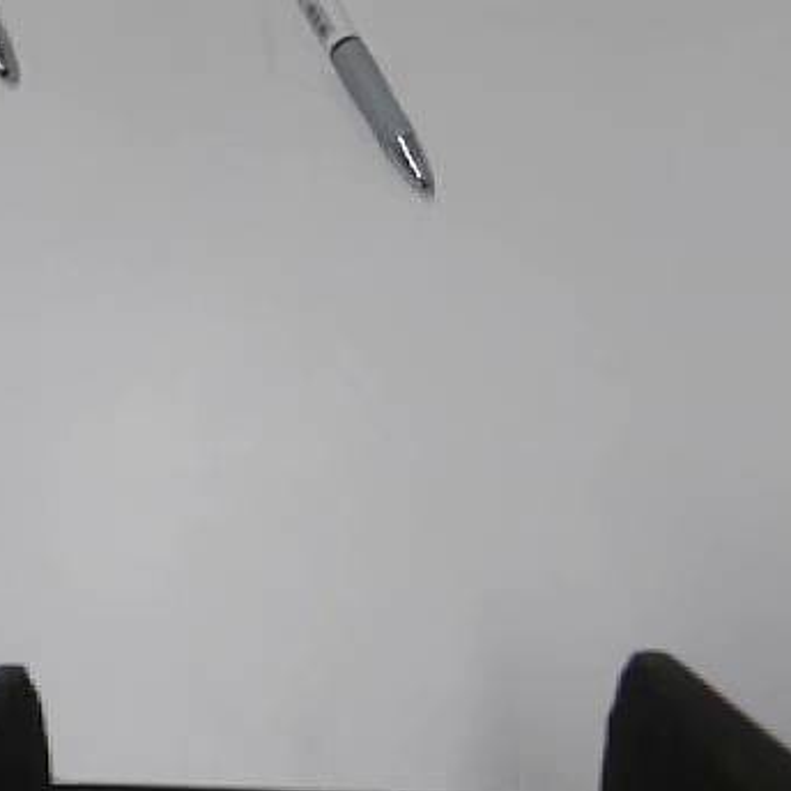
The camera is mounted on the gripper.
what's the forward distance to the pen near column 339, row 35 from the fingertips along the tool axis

28.4 cm

